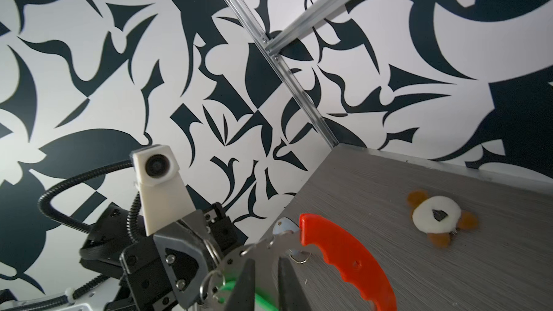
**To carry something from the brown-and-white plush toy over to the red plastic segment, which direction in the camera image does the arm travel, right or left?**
Left

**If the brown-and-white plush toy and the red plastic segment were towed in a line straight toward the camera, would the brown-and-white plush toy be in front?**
No

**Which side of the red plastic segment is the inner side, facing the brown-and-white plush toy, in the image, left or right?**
Right

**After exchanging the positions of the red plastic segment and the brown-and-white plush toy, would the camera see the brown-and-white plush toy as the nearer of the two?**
Yes

